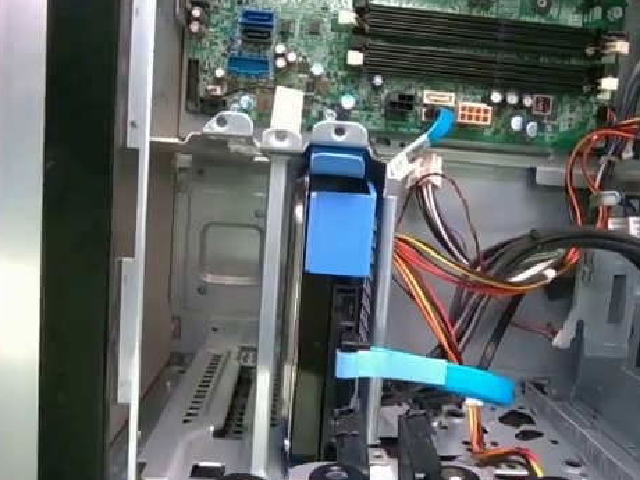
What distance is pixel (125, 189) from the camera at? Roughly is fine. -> 6 inches
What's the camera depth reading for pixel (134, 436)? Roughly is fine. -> 7 inches
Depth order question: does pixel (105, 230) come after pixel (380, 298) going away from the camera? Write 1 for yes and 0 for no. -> 0
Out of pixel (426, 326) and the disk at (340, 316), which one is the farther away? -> pixel (426, 326)
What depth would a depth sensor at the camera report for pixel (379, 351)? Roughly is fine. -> 7 inches
